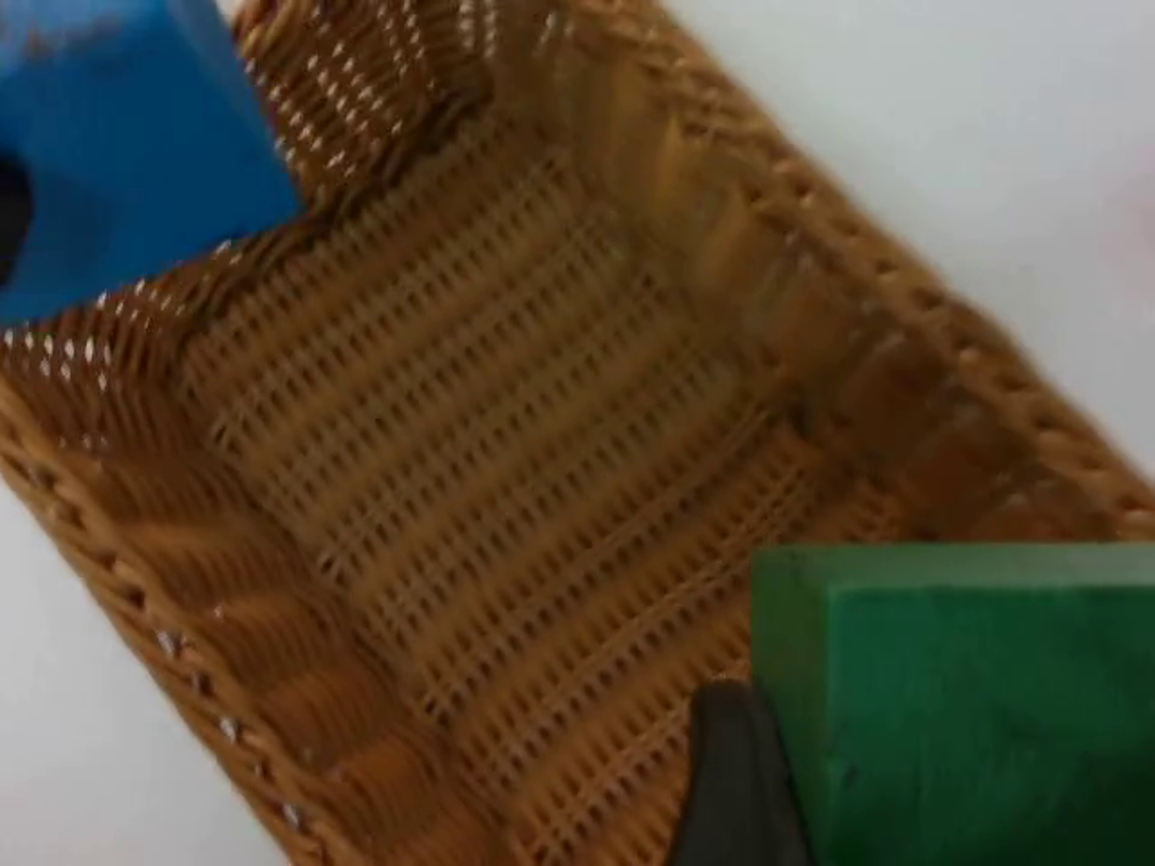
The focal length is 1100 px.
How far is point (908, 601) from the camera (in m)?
0.087
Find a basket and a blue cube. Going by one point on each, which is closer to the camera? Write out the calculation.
Basket: at (470, 433), depth ≈ 31.1 cm
Blue cube: at (125, 147), depth ≈ 14.8 cm
Comparison: 14.8 < 31.1
Answer: blue cube
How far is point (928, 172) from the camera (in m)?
0.326
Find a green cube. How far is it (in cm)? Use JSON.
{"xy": [964, 697], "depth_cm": 8.6}
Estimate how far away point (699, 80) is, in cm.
26.9
